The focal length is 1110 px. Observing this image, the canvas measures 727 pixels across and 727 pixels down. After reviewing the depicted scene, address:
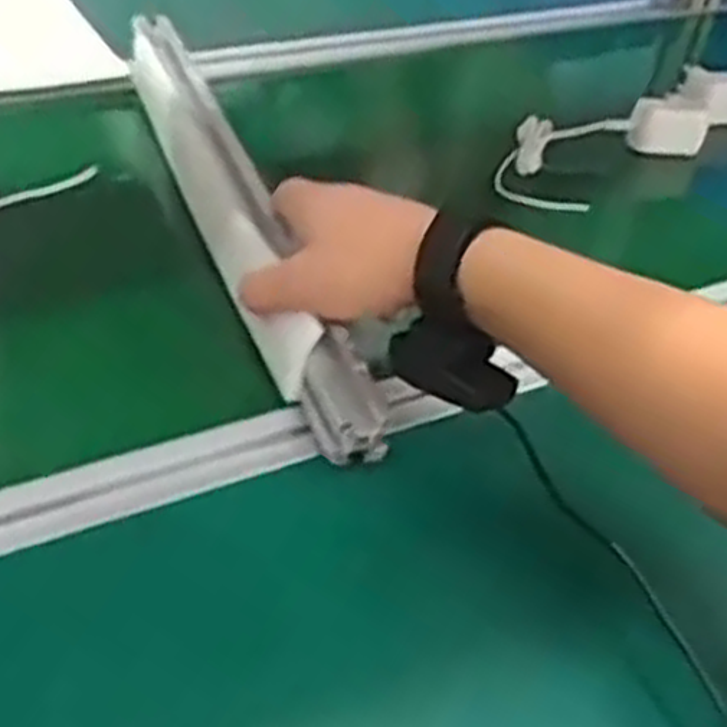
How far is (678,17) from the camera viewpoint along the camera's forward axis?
117.2cm

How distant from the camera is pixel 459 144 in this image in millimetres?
1774

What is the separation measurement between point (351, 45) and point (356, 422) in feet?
1.858

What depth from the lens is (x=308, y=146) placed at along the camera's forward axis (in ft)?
6.138

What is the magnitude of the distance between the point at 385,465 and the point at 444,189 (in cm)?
134.5

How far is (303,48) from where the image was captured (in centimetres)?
100.9

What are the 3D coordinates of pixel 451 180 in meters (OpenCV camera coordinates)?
(0.143, -0.293, 1.844)

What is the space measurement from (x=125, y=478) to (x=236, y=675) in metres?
0.113

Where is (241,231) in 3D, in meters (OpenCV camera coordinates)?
(-0.072, -0.076, 0.662)

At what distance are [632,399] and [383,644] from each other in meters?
0.161

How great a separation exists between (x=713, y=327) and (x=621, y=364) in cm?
4.4

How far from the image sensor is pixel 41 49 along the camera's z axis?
0.976 meters

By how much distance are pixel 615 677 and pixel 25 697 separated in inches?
10.33

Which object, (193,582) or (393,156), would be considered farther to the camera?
(393,156)

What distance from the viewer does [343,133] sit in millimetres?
1838

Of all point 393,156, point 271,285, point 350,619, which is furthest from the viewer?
point 393,156

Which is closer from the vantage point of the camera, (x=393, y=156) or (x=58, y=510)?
(x=58, y=510)

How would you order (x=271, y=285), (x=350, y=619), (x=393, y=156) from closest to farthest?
(x=350, y=619) → (x=271, y=285) → (x=393, y=156)

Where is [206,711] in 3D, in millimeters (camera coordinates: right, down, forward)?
(-71, 158, 491)

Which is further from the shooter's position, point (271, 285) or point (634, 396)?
point (271, 285)

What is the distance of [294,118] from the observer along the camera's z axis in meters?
1.837

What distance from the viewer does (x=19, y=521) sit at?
0.508m

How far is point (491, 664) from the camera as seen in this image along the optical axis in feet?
1.610
